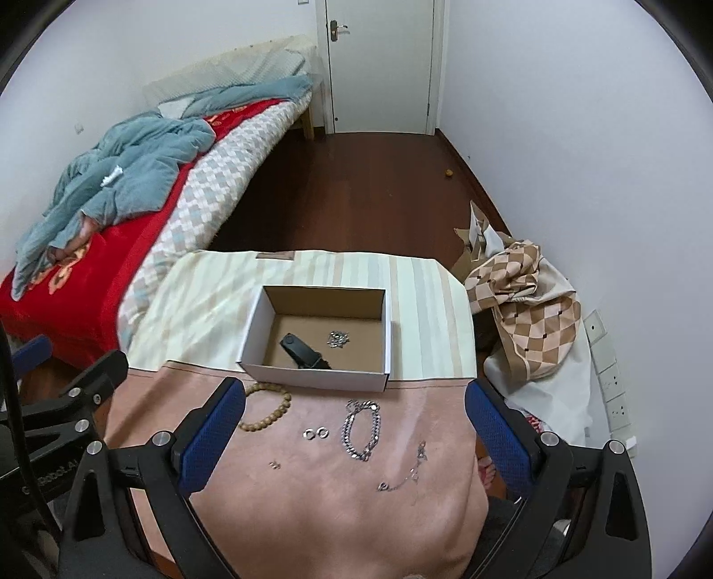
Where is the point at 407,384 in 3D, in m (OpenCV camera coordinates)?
(0.072, 0.111, 0.357)

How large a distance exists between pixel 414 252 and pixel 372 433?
94.3cm

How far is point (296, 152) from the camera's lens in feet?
5.914

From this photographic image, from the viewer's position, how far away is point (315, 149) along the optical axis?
1832 mm

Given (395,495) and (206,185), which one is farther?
(206,185)

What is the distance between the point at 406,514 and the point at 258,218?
4.536 feet

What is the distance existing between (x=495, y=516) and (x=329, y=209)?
1370mm

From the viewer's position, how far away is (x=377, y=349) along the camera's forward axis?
1.275ft

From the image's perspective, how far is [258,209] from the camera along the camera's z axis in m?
1.367

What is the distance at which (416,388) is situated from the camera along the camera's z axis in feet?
1.157

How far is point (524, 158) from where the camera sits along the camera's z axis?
0.871 m

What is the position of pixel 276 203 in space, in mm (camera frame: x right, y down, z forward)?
(-430, -543, 1392)

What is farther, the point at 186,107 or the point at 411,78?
the point at 411,78

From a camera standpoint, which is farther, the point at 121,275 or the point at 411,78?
the point at 411,78

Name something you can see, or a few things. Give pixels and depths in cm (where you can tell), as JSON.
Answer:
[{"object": "box", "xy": [312, 377], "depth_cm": 31.5}, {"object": "silver chain", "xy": [362, 430]}, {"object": "pink cloth", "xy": [312, 490], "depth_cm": 27.5}]

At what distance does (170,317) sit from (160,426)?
20.1 centimetres

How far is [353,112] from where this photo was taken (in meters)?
1.881

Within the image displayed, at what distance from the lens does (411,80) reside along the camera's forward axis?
1.614m
